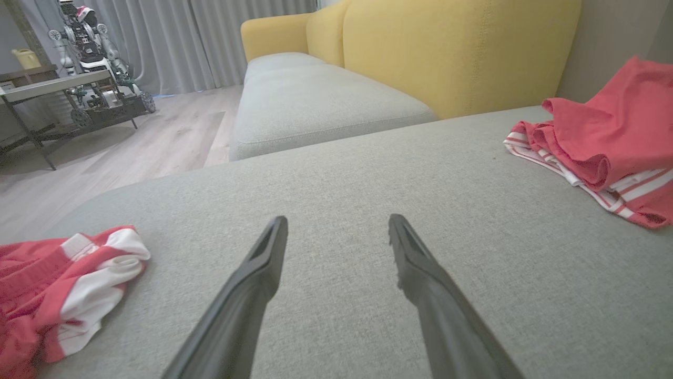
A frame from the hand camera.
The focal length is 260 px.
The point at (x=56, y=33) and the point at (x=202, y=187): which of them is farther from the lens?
the point at (x=56, y=33)
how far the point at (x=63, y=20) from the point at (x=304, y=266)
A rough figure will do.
3.1 m
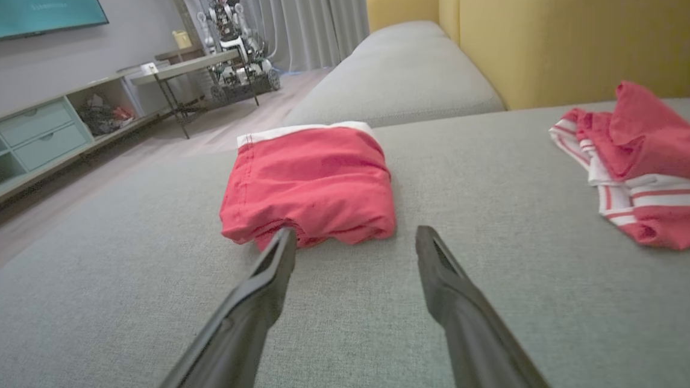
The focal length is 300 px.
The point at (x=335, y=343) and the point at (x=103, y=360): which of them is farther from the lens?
the point at (x=103, y=360)
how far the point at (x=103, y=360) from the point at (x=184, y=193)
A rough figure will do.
0.2 m
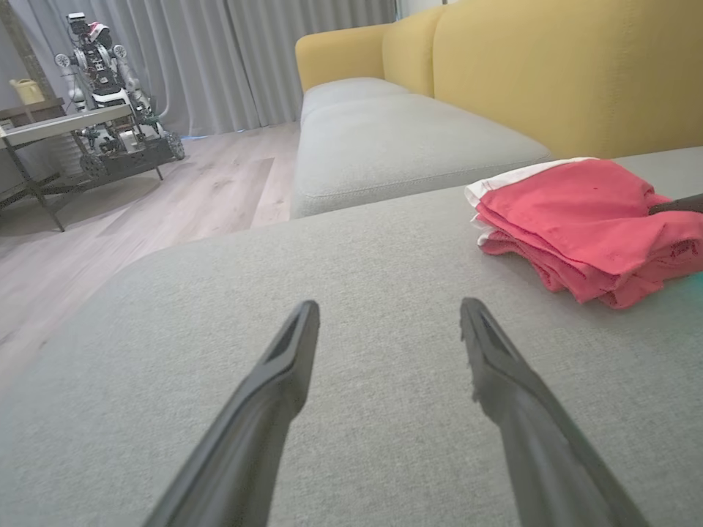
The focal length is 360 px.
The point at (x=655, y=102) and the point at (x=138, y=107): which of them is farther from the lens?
the point at (x=138, y=107)
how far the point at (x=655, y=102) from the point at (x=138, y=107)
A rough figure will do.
3.0 m
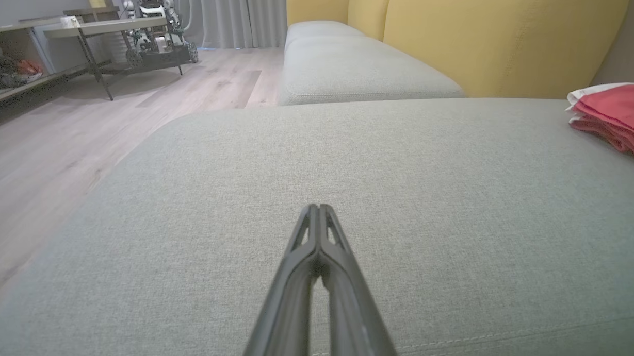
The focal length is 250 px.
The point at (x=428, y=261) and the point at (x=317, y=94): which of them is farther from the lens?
the point at (x=317, y=94)
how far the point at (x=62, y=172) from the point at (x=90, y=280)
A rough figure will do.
1.2 m
